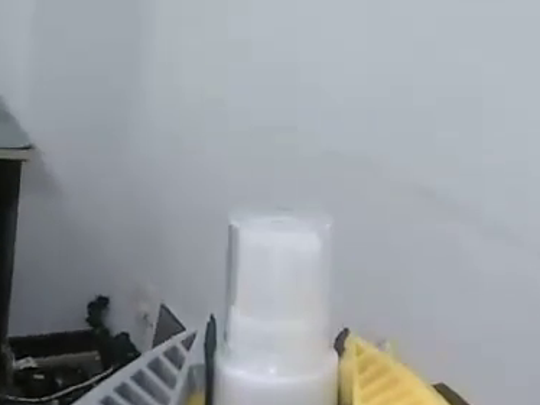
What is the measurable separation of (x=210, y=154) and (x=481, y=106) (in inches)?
14.68

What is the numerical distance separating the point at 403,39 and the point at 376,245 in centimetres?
18.7

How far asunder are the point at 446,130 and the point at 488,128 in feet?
0.126

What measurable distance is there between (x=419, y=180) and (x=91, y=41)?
1.983ft

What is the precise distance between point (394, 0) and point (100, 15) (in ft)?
1.722

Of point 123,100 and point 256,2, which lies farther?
point 123,100

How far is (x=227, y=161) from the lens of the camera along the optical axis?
2.559ft

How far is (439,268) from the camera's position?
1.840 feet

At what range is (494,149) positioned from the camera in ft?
1.690

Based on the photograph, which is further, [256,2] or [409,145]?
[256,2]

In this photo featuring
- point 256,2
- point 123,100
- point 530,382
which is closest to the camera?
point 530,382

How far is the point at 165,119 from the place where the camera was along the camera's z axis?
2.855 ft

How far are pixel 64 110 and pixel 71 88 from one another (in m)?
0.039

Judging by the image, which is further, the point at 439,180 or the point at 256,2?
the point at 256,2

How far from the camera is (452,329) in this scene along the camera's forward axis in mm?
554

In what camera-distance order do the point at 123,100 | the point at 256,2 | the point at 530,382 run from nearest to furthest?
the point at 530,382 → the point at 256,2 → the point at 123,100

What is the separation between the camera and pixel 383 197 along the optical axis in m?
0.604

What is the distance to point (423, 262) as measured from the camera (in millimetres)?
573

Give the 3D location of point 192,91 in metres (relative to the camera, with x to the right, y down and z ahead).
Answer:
(-0.096, -0.138, 0.821)

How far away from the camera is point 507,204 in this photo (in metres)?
0.510

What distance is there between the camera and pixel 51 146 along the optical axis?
106.7 cm

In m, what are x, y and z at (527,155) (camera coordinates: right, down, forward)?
(0.195, -0.035, 0.495)

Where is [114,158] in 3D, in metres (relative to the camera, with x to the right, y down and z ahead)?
(-0.229, -0.065, 0.971)
